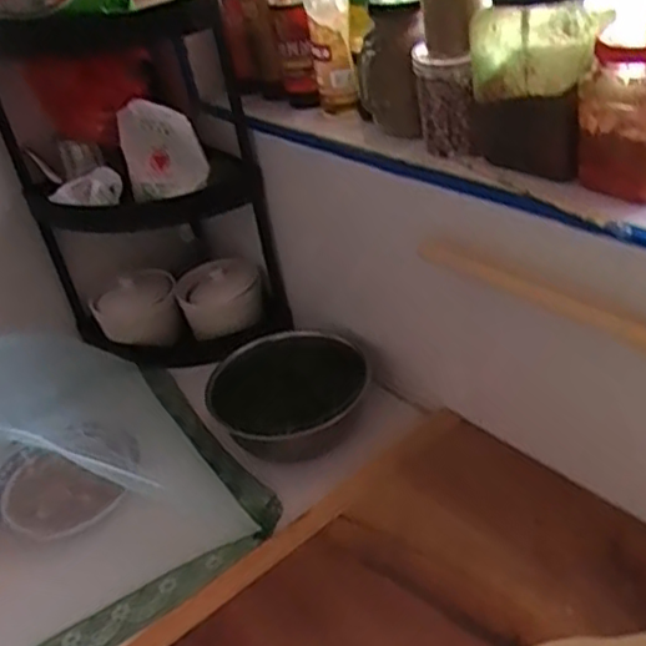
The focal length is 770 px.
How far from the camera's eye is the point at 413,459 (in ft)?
2.798

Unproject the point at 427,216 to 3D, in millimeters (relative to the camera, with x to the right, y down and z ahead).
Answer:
(111, -113, 813)

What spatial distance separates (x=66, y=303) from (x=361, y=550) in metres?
0.643

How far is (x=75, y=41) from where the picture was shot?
0.812 m

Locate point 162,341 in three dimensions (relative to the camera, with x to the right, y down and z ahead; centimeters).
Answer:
(-23.9, 2.7, 115.4)

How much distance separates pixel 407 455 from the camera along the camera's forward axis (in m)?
0.862

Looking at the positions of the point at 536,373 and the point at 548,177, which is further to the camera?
the point at 536,373

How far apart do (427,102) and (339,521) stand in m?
0.438

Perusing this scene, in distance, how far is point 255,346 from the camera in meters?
1.010

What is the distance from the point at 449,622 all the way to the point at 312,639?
0.123 metres

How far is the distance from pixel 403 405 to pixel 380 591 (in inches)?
11.03

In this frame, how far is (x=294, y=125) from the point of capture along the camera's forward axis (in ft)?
3.201

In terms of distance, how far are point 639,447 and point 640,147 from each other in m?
0.402

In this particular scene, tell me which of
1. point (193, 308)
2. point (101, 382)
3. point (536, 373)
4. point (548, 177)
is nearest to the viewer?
point (548, 177)

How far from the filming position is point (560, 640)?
0.644m

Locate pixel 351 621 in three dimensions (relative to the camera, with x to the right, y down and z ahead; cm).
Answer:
(2.5, 26.8, 69.8)

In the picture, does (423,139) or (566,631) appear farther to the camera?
(423,139)

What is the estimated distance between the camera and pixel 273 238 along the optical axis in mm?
1053

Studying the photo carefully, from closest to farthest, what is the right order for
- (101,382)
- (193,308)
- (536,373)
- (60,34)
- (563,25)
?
(563,25) < (60,34) < (536,373) < (101,382) < (193,308)

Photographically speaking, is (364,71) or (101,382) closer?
(364,71)

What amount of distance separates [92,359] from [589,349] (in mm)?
636

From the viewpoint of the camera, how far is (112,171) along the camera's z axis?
0.960 meters

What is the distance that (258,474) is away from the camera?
952 mm
